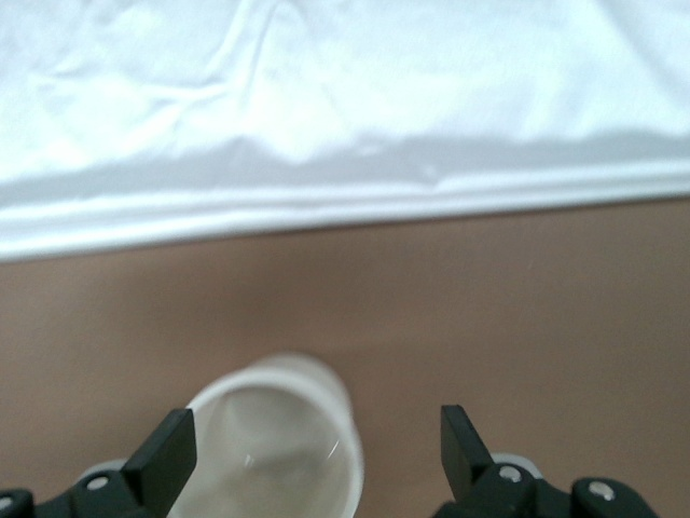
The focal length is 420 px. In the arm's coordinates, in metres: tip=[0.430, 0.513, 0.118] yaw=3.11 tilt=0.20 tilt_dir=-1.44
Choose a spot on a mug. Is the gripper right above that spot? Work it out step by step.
Mug: pixel (275, 448)
Spot straight below the gripper: (336, 364)
Offset right in the picture: about -0.041 m
Offset up in the picture: about -0.054 m
Picture right, in the arm's axes = (cos(yaw), sin(yaw)) = (cos(3.11), sin(3.11)) = (-1.000, 0.032)
Picture up, in the arm's axes = (-sin(yaw), cos(yaw)) = (-0.032, -1.000)
Move = offset right * picture right + offset up * picture up = -0.041 * (-1.000, 0.032) + (-0.054) * (-0.032, -1.000) = (0.043, 0.053) m
Target = tip + move = (0.430, 0.513) + (0.043, 0.053) = (0.473, 0.566) m
Length of the move = sqrt(0.043^2 + 0.053^2) = 0.068 m
Lined up (within 0.02 m)? 0.068 >= 0.02, so no
